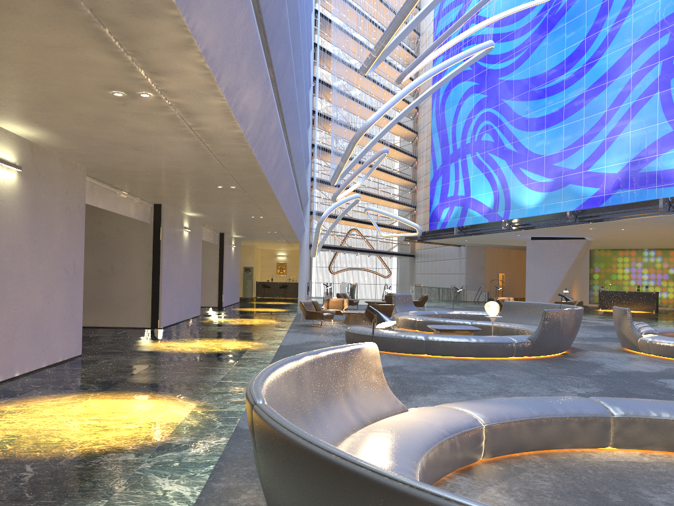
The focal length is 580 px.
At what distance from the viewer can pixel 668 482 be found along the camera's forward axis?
4543 millimetres

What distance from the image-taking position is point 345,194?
1246 inches

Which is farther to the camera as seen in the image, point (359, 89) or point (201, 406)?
point (359, 89)

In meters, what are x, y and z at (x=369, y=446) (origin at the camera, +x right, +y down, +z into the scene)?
(0.22, 1.15, 3.87)

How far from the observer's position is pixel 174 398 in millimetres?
7196

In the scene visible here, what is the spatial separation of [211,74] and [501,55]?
32.6 m

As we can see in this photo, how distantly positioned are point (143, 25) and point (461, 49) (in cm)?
3782

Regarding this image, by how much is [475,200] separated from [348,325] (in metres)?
20.8

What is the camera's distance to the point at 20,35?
15.6ft

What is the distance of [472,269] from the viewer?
4702 centimetres

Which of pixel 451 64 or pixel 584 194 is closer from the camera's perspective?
pixel 451 64

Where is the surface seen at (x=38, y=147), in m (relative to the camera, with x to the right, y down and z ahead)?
(-4.53, -1.91, 8.85)

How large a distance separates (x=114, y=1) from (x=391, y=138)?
53.7 meters

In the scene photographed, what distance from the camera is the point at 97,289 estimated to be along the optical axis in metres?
16.0

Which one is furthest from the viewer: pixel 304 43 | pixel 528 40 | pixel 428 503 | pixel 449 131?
pixel 449 131

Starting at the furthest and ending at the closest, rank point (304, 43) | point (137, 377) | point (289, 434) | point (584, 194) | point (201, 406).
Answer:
point (584, 194), point (304, 43), point (137, 377), point (201, 406), point (289, 434)

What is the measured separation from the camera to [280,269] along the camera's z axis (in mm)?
43636

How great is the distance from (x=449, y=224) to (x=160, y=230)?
2671cm

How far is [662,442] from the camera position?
522 centimetres

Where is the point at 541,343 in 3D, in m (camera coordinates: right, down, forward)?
(4.05, 1.40, 11.55)

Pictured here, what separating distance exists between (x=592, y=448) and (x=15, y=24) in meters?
6.01

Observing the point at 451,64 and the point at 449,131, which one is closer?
the point at 451,64

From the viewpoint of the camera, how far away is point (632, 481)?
4.55m
